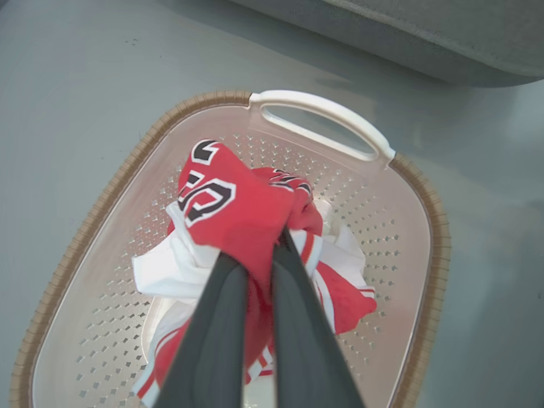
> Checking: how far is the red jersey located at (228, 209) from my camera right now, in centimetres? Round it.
approx. 9 cm
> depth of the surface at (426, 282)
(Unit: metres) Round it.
approx. 0.21 m
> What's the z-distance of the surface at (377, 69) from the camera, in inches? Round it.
approx. 16 in
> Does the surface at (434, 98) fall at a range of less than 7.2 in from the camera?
no
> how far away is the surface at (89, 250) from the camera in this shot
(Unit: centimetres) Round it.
approx. 19 cm
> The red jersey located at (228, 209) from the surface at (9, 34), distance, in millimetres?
approx. 591 mm
